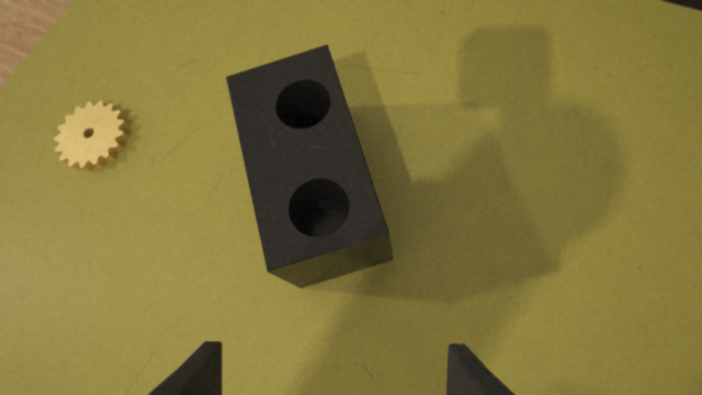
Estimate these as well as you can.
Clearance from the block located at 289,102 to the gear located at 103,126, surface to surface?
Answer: 10 cm
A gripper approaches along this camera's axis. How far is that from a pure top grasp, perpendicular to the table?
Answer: 20°
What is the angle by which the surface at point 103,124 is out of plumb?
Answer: 90°
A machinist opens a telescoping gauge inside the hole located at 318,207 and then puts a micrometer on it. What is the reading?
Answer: 3 cm
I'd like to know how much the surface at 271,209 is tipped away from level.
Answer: 0°
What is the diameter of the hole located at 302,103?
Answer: 3 cm
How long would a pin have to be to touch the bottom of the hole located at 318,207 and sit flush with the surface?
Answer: 3 cm
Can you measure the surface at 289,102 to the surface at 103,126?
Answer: 15 cm
